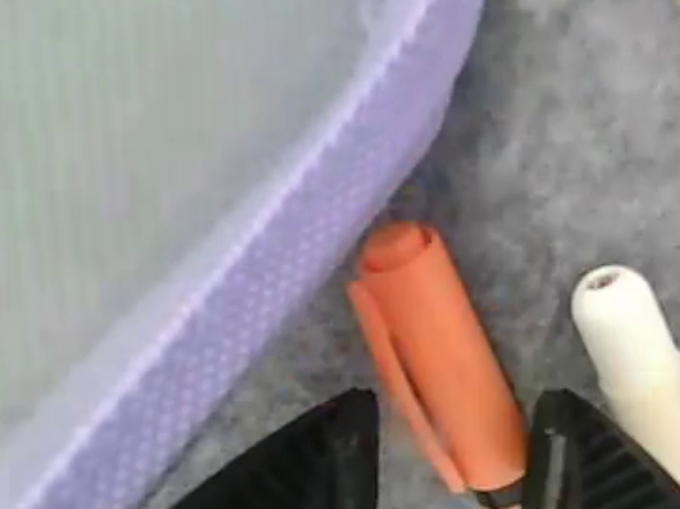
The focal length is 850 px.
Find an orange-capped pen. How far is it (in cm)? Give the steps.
Pixel: (436, 359)
Edges: (422, 451), (518, 407)
Apparent span = √((518 - 422)² + (451 - 407)²) = 106 px
Physical span ≈ 1.6 cm
Distance from the camera = focal length × physical span / apparent span = 850 × 1.6 / 106 = 12.8 cm
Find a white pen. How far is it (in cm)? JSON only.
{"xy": [660, 393], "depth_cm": 12.1}
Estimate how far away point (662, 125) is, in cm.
10.7
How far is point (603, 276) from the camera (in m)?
0.116
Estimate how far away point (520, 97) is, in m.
0.106
